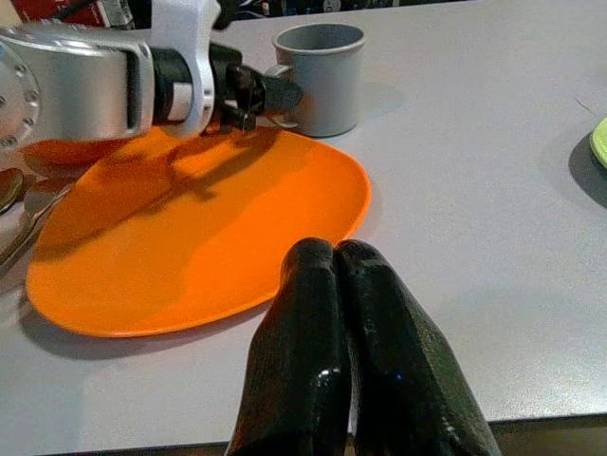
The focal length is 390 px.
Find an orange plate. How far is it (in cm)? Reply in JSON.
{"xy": [198, 237], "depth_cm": 26.2}
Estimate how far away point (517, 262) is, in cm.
23.2
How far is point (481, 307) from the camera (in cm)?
21.1
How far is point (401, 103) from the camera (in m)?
0.400
